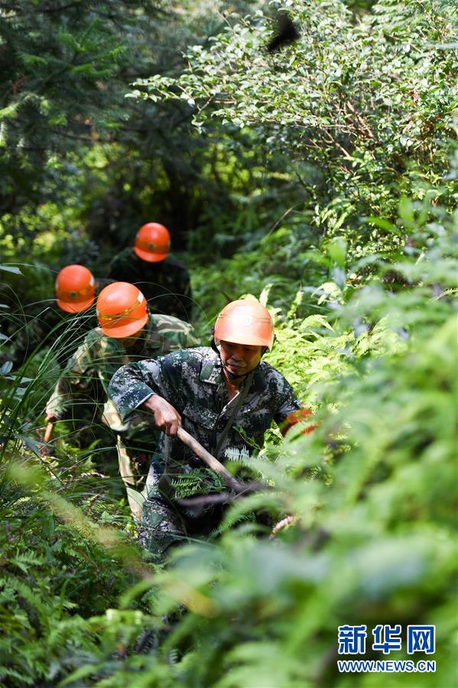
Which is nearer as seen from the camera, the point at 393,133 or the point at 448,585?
the point at 448,585

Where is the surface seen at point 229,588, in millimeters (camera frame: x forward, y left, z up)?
(1508, 0, -506)

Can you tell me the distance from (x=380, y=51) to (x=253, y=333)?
2.57 meters

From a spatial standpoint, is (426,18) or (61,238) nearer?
(426,18)

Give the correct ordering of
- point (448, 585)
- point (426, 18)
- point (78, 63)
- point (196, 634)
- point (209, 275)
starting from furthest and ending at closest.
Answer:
1. point (209, 275)
2. point (78, 63)
3. point (426, 18)
4. point (196, 634)
5. point (448, 585)

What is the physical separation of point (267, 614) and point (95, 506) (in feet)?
7.44

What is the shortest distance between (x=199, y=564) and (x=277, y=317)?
174 inches

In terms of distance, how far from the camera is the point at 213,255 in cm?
1184

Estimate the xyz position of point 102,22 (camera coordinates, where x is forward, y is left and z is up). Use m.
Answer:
(6.39, 1.11, 2.82)

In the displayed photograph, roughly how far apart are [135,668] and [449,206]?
3.52 m

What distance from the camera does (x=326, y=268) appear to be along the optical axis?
673cm

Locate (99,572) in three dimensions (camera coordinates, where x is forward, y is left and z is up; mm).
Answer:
(3064, 545, -964)

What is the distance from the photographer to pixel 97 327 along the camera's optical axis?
12.7ft

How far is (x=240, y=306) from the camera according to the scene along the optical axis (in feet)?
12.6

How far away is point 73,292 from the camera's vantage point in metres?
6.44

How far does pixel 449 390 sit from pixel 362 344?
1.99 m

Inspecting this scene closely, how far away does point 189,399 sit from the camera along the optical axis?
4145 mm

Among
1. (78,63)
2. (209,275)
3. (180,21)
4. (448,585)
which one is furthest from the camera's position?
(209,275)

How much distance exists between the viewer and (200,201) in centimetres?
1276

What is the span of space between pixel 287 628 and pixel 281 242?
8455mm

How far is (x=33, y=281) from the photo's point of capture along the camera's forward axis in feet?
35.4

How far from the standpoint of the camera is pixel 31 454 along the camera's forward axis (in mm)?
3887

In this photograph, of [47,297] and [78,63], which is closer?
[78,63]
